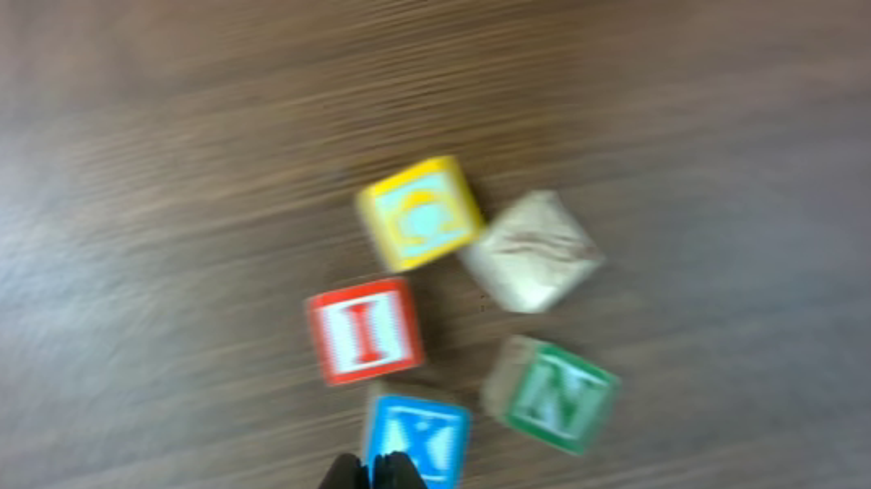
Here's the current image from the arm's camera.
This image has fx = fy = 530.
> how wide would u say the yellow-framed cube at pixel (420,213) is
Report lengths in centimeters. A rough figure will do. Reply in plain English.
Edge to edge, the yellow-framed cube at pixel (420,213) spans 3 cm.
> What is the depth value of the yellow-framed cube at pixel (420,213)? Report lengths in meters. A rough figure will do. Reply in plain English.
The range from the camera to the yellow-framed cube at pixel (420,213) is 0.17 m.
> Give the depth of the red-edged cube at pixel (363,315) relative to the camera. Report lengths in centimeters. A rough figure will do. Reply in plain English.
In camera coordinates, the red-edged cube at pixel (363,315) has a depth of 17 cm.
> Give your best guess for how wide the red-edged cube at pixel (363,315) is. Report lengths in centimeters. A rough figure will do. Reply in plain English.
From the image, the width of the red-edged cube at pixel (363,315) is estimated at 3 cm.
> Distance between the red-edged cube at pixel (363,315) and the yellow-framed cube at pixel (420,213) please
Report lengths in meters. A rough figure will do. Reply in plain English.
Between the red-edged cube at pixel (363,315) and the yellow-framed cube at pixel (420,213), the distance is 0.04 m.
